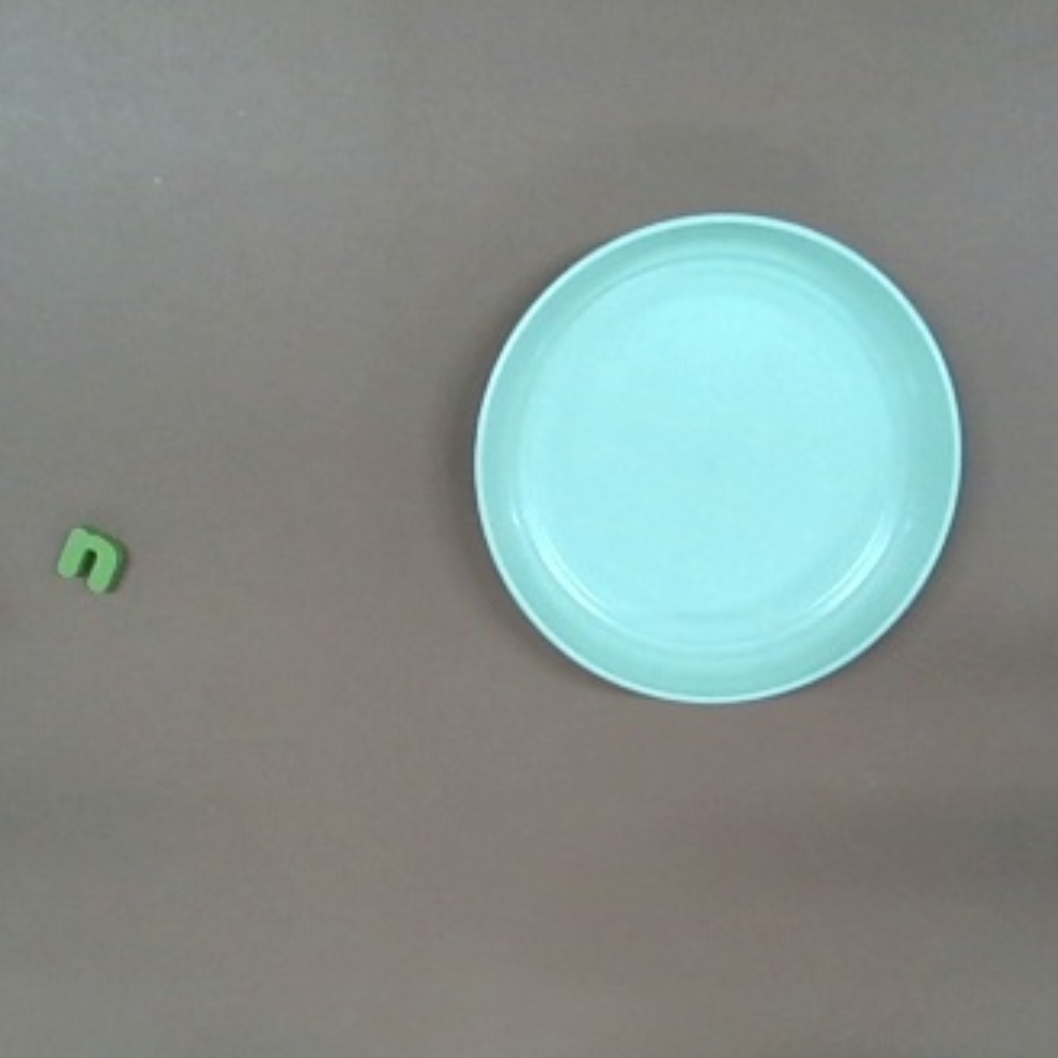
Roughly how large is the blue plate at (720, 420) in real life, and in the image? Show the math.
Real size ≈ 19.8 cm
Opposite edges: (717, 217), (717, 701)
Size in pixels = 701 - 217 = 484 px
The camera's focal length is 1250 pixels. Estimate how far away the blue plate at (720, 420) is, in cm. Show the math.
Distance = focal length * real size / size in pixels = 1250 * 19.8 / 484 = 51.1 cm
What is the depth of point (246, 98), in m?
0.496
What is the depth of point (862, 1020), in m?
0.616
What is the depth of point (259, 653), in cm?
56.5
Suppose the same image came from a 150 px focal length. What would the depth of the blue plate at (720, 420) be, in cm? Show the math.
Distance = focal length * real size / size in pixels = 150 * 19.8 / 484 = 6.1 cm
